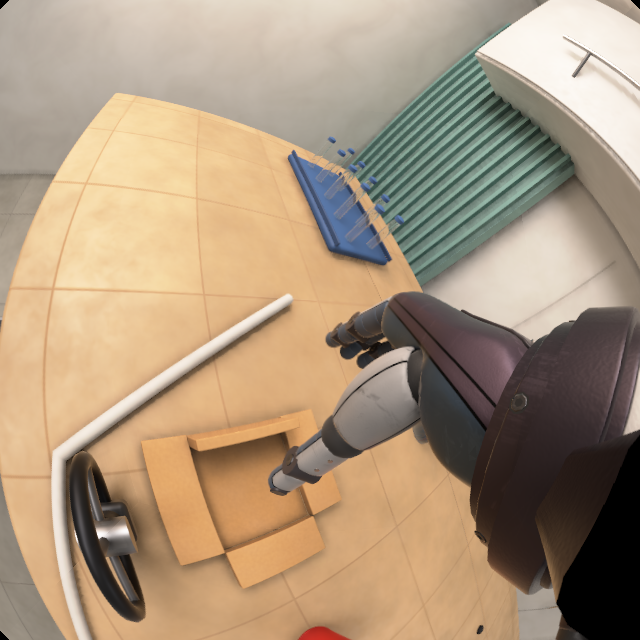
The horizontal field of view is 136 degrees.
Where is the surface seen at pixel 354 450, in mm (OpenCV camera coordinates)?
(12, 46, 87)

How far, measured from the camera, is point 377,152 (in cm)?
169.2

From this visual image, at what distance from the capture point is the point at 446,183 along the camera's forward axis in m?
1.298

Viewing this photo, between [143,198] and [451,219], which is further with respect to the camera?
[451,219]

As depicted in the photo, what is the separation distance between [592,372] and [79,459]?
0.262 metres

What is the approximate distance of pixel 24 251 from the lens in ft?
0.719

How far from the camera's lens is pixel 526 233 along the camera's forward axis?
112.4cm

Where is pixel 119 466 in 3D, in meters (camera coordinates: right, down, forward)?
(-0.234, 0.171, 0.219)

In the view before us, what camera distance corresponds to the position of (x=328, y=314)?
576 mm

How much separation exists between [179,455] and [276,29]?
70.29 inches

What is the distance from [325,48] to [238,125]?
91.2cm

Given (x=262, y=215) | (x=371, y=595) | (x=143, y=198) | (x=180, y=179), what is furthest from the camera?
(x=262, y=215)

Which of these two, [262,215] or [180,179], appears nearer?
[180,179]

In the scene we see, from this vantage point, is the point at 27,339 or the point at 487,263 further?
the point at 487,263

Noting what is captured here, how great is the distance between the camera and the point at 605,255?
0.777 metres

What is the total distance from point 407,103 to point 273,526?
2307mm

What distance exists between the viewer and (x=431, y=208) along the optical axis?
1.427m

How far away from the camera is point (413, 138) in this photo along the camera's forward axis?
1.449 metres

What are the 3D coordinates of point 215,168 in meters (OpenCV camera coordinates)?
(-0.272, -0.395, 0.587)

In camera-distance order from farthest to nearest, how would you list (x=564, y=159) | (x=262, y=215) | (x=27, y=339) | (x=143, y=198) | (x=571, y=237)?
1. (x=571, y=237)
2. (x=564, y=159)
3. (x=262, y=215)
4. (x=143, y=198)
5. (x=27, y=339)

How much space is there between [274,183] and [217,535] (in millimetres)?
820

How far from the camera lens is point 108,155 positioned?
38.7 cm

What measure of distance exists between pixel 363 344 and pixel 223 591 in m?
0.360
